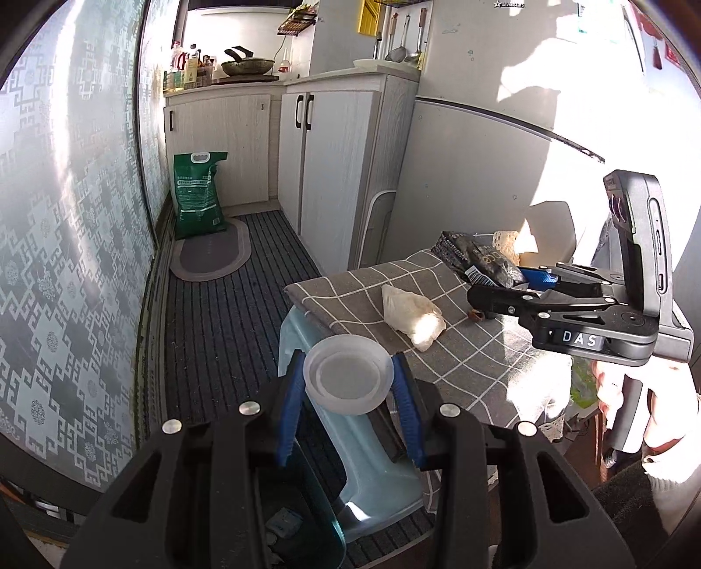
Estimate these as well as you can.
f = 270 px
Compute the depth of the spot at <374, 437> in camera coordinates. I need it in centimeters. Leave out the unit.
18.8
Relative to the camera, is the spot at <233, 151> nearer than the spot at <561, 191>?
no
Which has the larger depth value, the spot at <506, 273> or the spot at <404, 197>?
spot at <404, 197>
Estimate depth: the spot at <359, 274>. I need it in centimeters. Leave out the unit.
29.9
